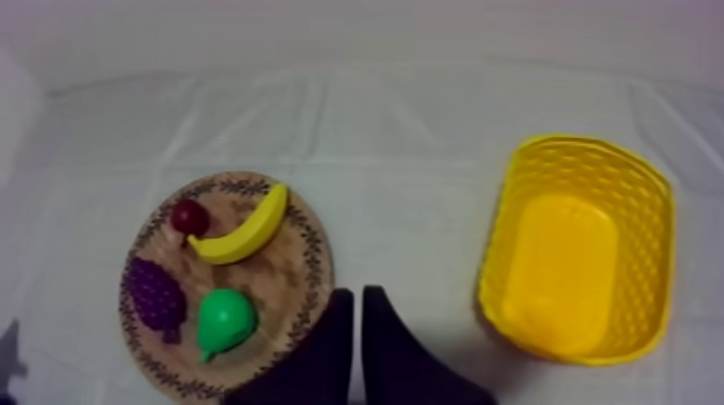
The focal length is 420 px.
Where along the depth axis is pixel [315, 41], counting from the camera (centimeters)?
58.5 cm
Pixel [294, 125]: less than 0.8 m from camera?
Yes
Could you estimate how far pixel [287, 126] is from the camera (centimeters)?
57.1 cm
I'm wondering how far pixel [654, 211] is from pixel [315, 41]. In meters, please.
0.504 m
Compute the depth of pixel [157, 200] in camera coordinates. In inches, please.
21.9 in
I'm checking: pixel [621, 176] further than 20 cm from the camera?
Yes
